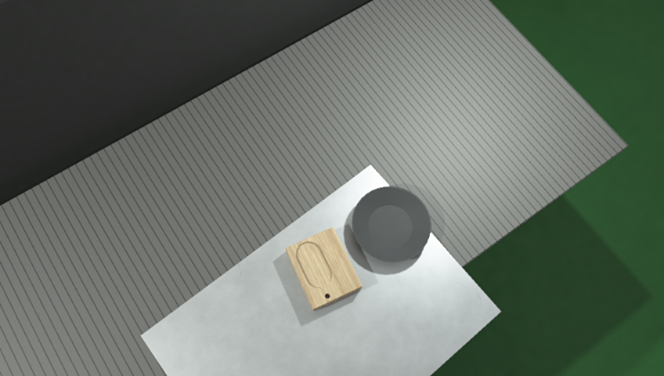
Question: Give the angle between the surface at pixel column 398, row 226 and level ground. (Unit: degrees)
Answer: 0

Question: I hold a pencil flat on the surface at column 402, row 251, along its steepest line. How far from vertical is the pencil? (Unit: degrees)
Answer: 58

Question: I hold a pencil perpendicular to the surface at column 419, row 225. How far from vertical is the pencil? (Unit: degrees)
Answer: 32

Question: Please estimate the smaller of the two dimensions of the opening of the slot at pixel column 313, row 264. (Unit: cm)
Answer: 5

